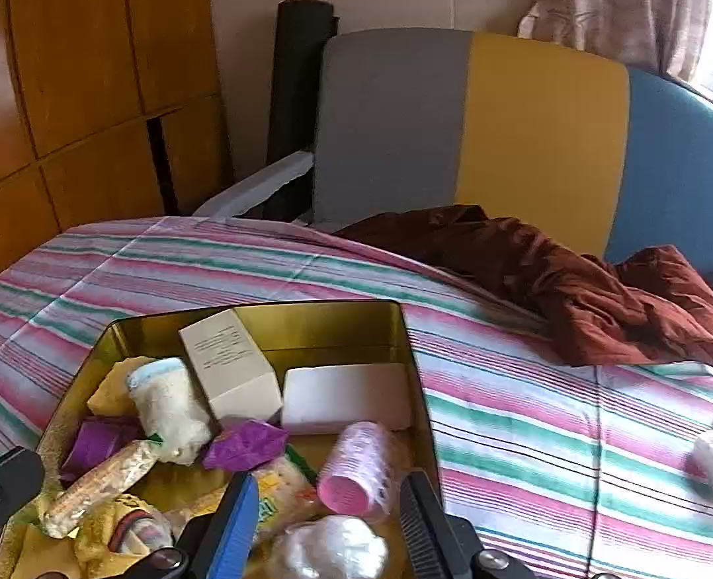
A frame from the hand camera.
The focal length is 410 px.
Next, the distance between the white ball @ <328, 556> and pixel <247, 160>. Report lengths in millimeters. Leave out the unit.
Answer: 1484
Depth-wise, how much farther is the crumpled brown cloth @ <588, 296> than the beige box @ <228, 365> in millimeters? Leave out the unit.
Answer: 82
What depth would a depth sensor at the camera report for the purple wrapper @ <244, 444> in millimeters? Leave out the unit.
Answer: 233
Need depth of the white block @ <348, 397> from the camera. Report lengths in millimeters. Leave out the unit.
Answer: 294
